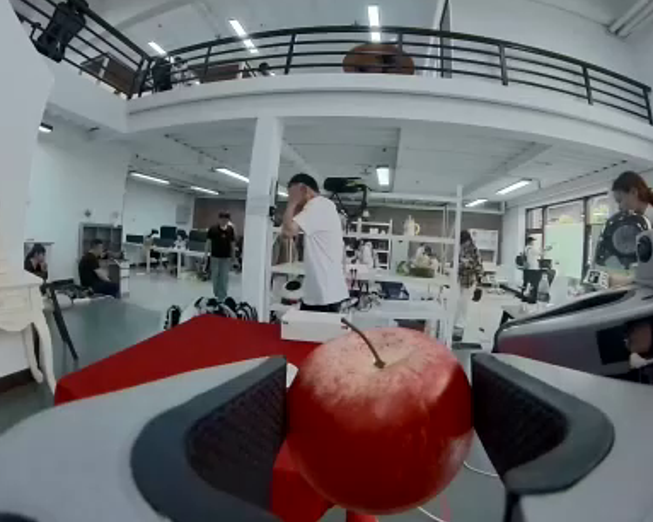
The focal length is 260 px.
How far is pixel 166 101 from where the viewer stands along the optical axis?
9.393 feet

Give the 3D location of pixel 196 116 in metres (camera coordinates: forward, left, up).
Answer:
(2.848, 1.676, 1.716)

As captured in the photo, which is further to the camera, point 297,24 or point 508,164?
point 297,24

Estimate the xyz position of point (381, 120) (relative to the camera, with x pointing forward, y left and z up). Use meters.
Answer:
(2.374, -0.522, 1.456)

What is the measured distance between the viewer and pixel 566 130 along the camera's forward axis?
180.7 centimetres

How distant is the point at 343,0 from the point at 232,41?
264.5 centimetres

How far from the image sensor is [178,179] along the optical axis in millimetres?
6234

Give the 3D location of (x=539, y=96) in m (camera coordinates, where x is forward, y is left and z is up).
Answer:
(1.789, -2.190, 1.740)

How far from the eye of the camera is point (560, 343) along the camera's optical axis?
116 mm

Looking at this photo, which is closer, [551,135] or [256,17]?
[551,135]

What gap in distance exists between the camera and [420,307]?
2.799m

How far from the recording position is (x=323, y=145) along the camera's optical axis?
160.28 inches

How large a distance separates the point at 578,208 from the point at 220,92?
667.9 centimetres

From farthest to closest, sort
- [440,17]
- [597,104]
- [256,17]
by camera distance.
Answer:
[256,17]
[440,17]
[597,104]

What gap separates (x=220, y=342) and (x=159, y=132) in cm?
377.8

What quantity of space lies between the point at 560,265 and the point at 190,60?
8.026 m

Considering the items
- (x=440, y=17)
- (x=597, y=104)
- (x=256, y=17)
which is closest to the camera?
(x=597, y=104)

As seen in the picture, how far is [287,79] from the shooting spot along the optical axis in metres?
2.428

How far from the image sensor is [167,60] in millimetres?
3292

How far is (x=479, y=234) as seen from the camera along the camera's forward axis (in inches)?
216.47

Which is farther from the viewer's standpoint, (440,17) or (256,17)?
(256,17)

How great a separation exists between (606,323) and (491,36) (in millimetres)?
4172

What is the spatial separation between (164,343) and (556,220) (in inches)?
267.38
